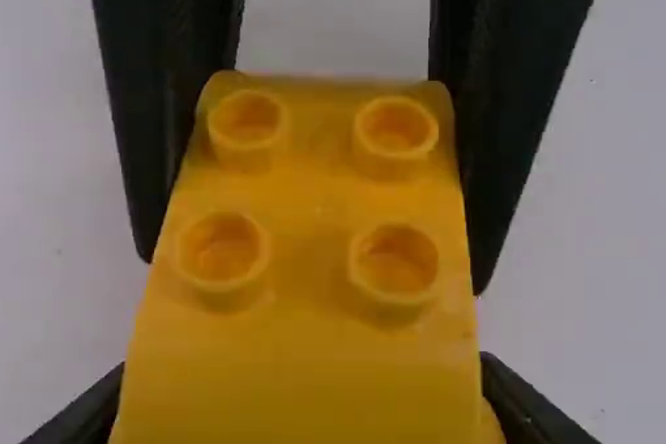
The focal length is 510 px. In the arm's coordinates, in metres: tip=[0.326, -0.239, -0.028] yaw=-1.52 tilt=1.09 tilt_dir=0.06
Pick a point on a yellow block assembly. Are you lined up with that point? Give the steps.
Yellow block assembly: at (302, 374)
Spot straight below the gripper: (306, 384)
Offset right in the image ≈ 0.001 m
Offset up in the image ≈ -0.013 m
Image right, in the arm's axes = (cos(yaw), sin(yaw)) = (cos(-1.52), sin(-1.52)) = (0.051, -0.999)
Image up, in the arm's axes = (-sin(yaw), cos(yaw)) = (0.999, 0.051)
Move = offset right * image right + offset up * image up = 0.001 * (0.051, -0.999) + (-0.013) * (0.999, 0.051) = (-0.013, -0.002) m
Goal = tip + move = (0.326, -0.239) + (-0.013, -0.002) = (0.313, -0.241) m
Distance to move = sqrt((-0.013)^2 + (-0.002)^2) = 0.013 m
Lined up (within 0.02 m)? 0.013 < 0.02, so yes
